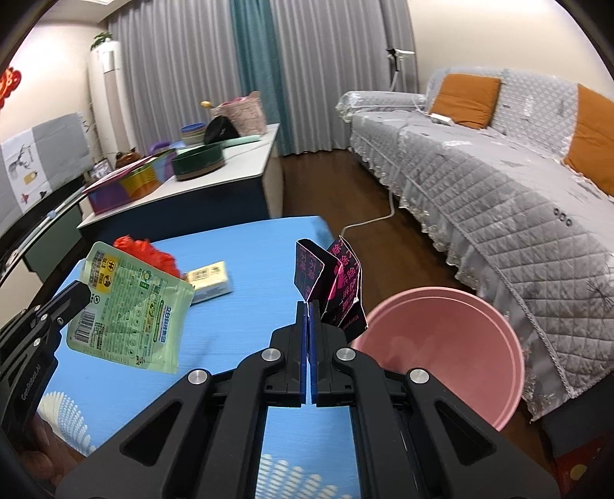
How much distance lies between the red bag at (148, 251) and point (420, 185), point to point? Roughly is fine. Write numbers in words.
Eighty-four centimetres
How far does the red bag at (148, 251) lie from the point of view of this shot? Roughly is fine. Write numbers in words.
Twenty-six centimetres
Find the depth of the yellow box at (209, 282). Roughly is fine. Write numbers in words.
Thirty-one centimetres
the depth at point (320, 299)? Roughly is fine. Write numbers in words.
Fourteen centimetres
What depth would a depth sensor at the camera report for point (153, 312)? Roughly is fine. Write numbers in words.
Eighteen centimetres
